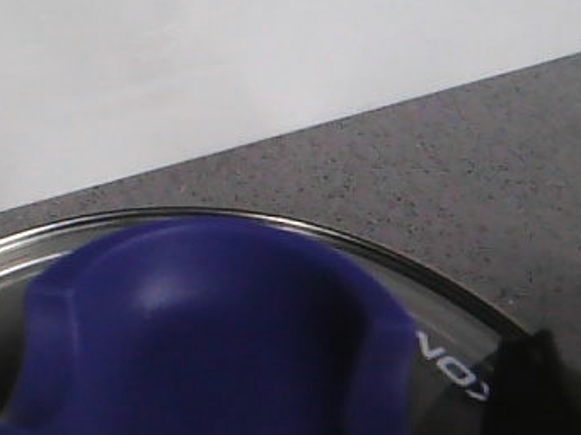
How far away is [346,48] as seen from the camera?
1.518 feet

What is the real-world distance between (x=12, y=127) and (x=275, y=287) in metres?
0.284

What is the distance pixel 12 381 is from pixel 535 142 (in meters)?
0.387

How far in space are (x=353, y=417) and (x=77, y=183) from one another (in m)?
0.331

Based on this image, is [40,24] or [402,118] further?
[402,118]

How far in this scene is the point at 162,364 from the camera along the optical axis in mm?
120

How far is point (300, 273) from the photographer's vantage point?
129 millimetres

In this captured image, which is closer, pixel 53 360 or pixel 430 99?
pixel 53 360

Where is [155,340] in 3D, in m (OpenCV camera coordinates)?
(-0.019, 0.018, 0.122)

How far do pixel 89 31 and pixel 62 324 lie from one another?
0.912 ft

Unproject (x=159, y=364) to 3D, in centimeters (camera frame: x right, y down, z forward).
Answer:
(-1.9, 2.1, 12.0)

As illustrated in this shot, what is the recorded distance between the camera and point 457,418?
16.8cm

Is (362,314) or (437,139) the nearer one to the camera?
(362,314)

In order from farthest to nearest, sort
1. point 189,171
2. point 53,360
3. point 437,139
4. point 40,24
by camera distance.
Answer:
point 437,139, point 189,171, point 40,24, point 53,360

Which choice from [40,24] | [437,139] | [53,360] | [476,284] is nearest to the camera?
[53,360]

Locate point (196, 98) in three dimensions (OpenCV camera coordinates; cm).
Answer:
(-4.8, -6.1, 42.6)

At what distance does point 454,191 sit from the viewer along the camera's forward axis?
1.495 feet

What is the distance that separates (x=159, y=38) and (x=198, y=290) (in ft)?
0.934

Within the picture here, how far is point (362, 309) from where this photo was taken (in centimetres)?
12.4

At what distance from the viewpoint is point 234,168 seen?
449 millimetres

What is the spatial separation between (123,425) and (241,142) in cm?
35.9

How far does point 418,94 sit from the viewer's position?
0.520 meters

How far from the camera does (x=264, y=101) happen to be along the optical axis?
0.453 metres
